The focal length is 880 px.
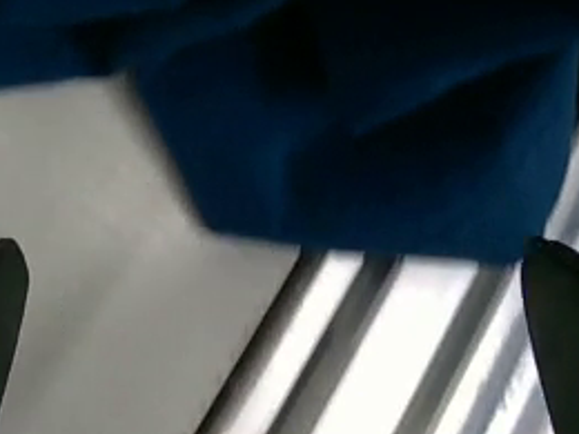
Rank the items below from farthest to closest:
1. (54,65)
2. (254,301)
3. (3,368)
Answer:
(254,301) > (54,65) > (3,368)

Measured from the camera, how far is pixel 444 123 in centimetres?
19.1

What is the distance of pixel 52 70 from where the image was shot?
171 millimetres

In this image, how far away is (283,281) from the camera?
0.199m

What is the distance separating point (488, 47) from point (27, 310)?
0.333ft

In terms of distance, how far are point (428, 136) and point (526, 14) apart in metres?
0.052

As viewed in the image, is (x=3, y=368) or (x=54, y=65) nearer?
(x=3, y=368)

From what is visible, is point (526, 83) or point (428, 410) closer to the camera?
point (526, 83)

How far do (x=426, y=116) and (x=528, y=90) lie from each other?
0.074ft

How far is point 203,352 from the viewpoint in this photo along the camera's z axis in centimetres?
19.0

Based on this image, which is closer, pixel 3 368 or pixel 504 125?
pixel 3 368

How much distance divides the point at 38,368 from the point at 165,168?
48mm

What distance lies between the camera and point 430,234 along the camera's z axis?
19.8 centimetres

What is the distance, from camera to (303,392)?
0.199m

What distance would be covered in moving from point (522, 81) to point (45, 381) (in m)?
0.117

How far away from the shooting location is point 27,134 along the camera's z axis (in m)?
0.172

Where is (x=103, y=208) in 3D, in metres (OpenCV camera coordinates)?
(-0.038, -0.002, 0.179)

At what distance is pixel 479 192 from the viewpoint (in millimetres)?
194

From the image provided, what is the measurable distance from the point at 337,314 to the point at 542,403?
6.5 cm

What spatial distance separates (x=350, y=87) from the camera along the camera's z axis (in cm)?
17.0

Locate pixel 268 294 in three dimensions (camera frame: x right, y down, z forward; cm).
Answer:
(-0.5, 1.7, 19.7)

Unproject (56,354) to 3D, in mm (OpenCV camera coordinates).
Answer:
(-46, 27, 176)

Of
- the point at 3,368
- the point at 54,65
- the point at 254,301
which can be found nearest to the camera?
the point at 3,368
